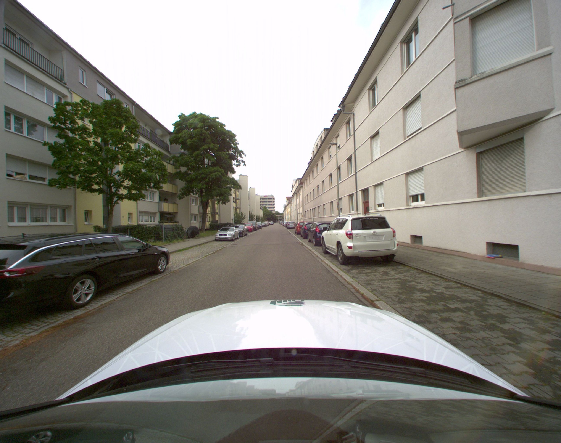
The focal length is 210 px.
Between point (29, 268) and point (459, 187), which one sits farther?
point (459, 187)

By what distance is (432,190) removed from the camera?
8.05 metres

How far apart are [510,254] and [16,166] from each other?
78.8 ft

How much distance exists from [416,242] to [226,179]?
22.3 meters

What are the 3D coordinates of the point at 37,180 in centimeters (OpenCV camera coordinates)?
(-1653, -259, 1403)

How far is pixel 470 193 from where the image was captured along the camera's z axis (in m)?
6.45

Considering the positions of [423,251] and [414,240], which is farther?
[414,240]

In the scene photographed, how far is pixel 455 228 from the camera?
7062 millimetres

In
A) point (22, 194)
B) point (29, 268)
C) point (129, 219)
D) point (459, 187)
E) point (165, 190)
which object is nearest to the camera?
point (29, 268)

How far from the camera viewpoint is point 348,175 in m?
17.6

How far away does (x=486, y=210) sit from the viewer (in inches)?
237

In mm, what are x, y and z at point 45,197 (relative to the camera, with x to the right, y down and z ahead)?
(-16184, -1500, 14249)

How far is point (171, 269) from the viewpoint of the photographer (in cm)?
767

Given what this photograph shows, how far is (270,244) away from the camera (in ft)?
45.4

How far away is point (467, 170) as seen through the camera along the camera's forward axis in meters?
6.53

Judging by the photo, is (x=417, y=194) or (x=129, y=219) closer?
(x=417, y=194)

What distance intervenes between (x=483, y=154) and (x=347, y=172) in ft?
38.5

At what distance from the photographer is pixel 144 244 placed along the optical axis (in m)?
6.44

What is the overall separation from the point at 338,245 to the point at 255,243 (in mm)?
9295

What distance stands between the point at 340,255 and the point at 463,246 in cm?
389

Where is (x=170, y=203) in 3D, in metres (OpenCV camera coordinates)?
(-15.96, -2.26, 29.51)

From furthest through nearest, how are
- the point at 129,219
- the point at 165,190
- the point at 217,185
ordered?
the point at 165,190 → the point at 217,185 → the point at 129,219

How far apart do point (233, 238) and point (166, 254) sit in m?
12.1
